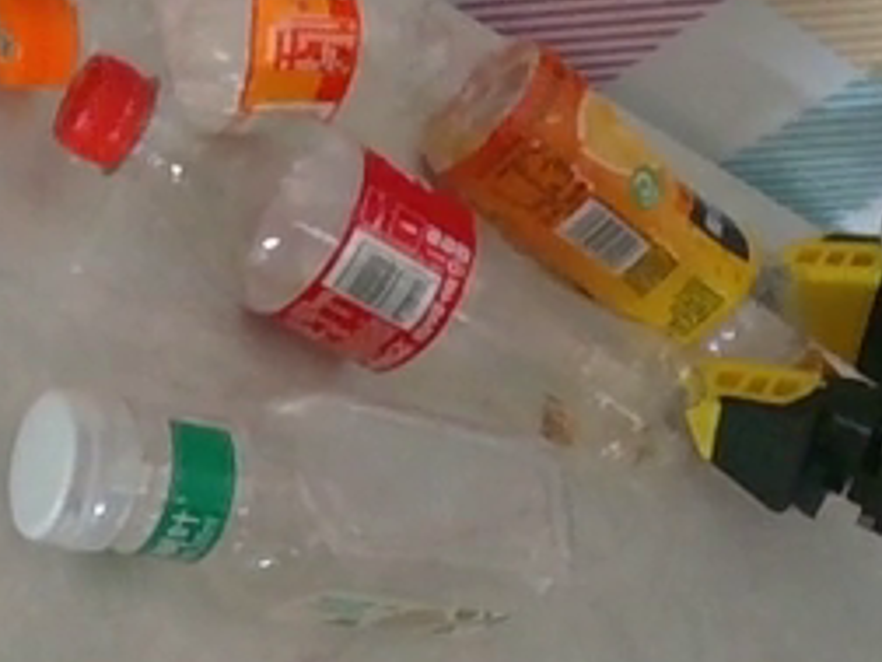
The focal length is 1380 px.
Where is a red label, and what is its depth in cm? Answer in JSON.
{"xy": [379, 302], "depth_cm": 41.6}
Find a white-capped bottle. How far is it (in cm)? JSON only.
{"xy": [327, 509], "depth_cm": 37.1}
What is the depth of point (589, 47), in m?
0.61
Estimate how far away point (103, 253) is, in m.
0.42
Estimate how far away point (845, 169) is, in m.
0.69
